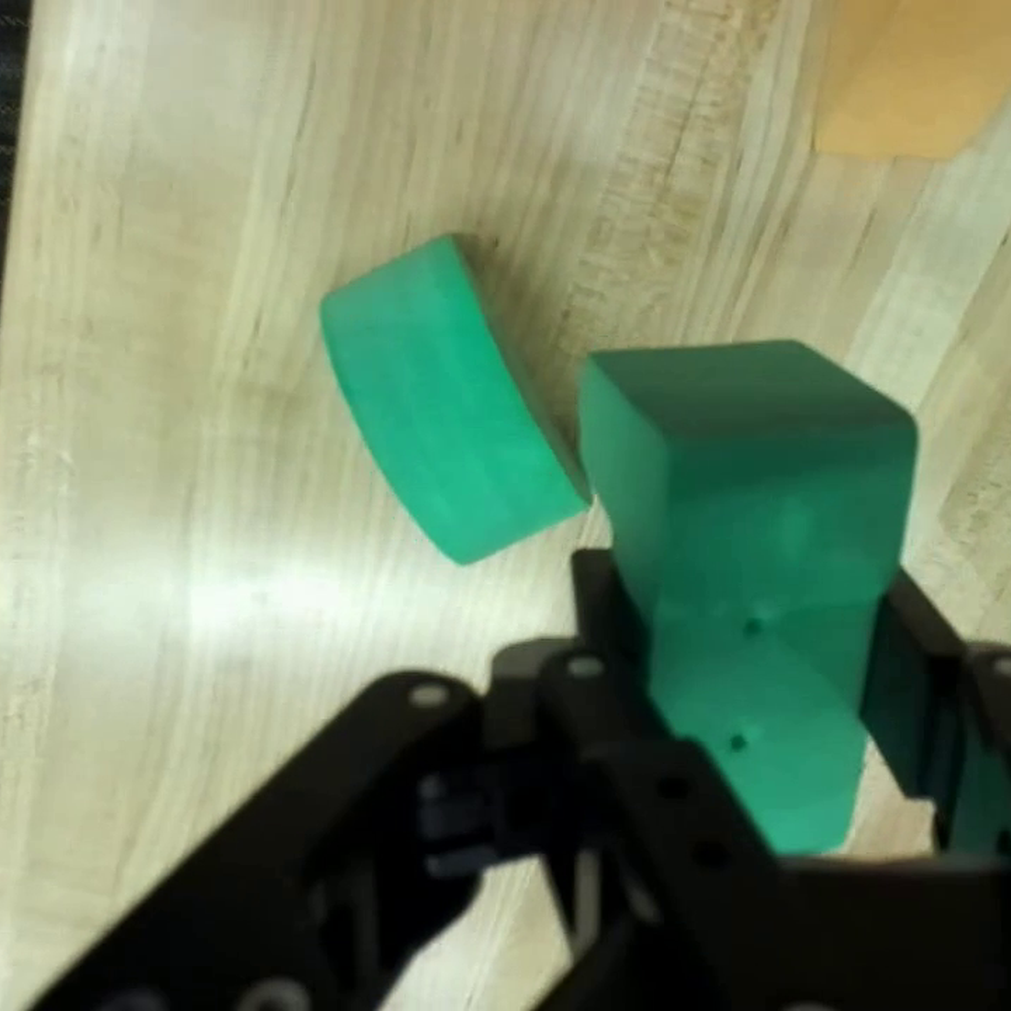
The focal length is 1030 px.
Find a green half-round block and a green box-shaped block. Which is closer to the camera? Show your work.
Green half-round block: pixel (455, 400), depth ≈ 23.1 cm
Green box-shaped block: pixel (778, 490), depth ≈ 13.6 cm
Compare the depths: 13.6 < 23.1
Closer: green box-shaped block
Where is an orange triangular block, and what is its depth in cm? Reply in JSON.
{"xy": [926, 77], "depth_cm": 22.8}
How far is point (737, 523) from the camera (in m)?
0.137
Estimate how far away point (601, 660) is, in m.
0.127
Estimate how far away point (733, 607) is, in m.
0.143
